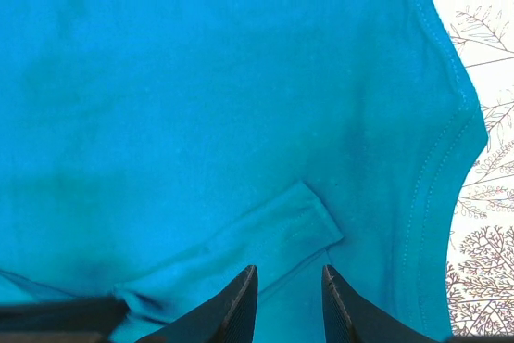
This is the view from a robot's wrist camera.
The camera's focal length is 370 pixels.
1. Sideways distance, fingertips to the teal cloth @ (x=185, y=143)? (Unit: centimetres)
6.3 centimetres to the left
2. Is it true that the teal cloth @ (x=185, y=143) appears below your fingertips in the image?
no
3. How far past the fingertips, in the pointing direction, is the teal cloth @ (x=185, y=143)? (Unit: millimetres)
96 millimetres
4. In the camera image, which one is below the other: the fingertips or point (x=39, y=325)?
point (x=39, y=325)
